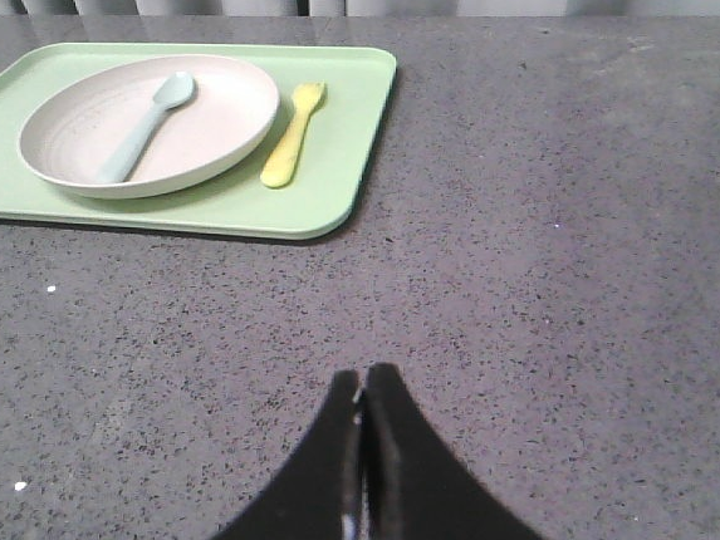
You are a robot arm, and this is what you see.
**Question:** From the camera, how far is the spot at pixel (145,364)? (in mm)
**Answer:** Maybe 337 mm.

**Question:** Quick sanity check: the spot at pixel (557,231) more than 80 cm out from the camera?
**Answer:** no

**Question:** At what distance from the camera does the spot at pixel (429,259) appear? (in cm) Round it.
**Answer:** Around 38 cm.

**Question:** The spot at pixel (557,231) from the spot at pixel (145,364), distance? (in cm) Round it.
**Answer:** About 26 cm.

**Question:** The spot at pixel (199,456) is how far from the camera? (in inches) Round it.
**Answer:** About 12 in.

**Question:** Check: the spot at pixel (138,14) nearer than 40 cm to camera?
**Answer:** no

